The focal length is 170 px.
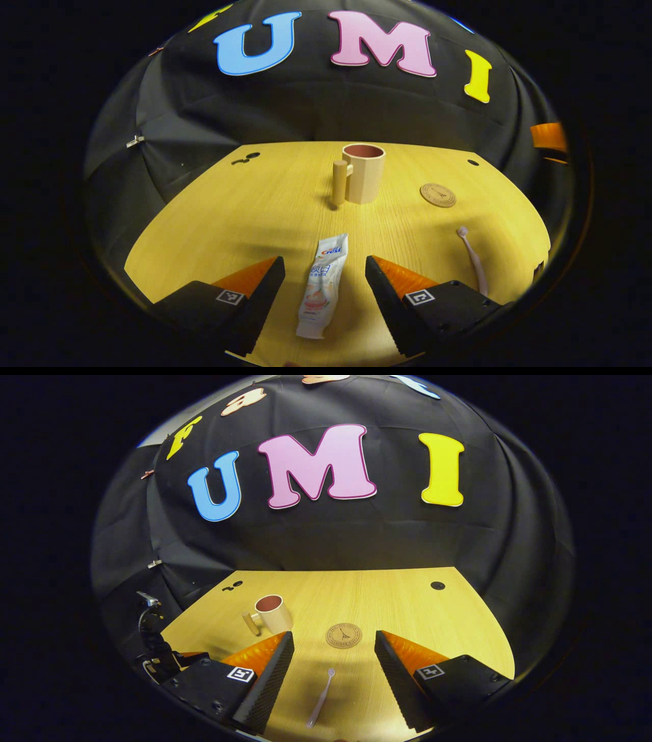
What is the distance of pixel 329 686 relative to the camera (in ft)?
0.755

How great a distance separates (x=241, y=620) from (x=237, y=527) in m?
0.437

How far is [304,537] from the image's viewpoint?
0.605 m

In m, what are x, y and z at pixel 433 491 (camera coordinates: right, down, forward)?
(0.344, -0.263, 0.404)

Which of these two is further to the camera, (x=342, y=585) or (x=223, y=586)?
(x=223, y=586)

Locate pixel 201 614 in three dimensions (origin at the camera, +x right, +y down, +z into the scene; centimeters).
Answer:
(-48.0, 22.2, 46.4)

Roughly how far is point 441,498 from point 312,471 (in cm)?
43.7

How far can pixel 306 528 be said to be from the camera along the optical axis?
579 millimetres

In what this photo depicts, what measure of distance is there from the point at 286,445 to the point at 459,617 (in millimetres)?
789

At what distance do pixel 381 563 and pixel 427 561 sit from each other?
19.2cm

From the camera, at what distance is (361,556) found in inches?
24.25

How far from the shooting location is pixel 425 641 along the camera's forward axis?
0.287 m

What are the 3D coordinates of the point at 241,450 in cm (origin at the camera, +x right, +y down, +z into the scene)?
(-31.1, -46.8, 40.0)

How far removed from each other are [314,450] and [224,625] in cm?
68.9

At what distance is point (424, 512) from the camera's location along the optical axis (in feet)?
1.497

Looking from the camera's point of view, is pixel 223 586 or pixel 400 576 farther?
pixel 223 586

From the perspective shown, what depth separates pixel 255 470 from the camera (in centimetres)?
45.1

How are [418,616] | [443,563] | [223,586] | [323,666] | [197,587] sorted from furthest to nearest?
[197,587], [223,586], [443,563], [418,616], [323,666]

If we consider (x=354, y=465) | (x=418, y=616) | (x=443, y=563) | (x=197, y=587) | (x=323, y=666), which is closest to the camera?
(x=323, y=666)

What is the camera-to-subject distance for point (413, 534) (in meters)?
0.511

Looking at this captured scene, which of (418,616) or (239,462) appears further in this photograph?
(239,462)

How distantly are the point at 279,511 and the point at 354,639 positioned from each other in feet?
1.711

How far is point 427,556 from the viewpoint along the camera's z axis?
0.552 m
